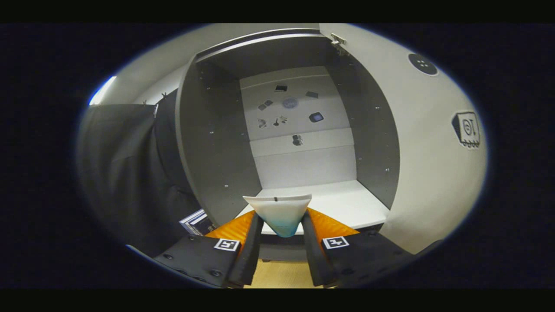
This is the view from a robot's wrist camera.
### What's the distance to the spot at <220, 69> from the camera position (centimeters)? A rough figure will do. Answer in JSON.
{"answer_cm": 36}

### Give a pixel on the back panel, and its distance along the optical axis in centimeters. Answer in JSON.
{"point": [299, 112], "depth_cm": 49}

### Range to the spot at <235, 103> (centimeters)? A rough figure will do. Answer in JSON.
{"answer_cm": 46}

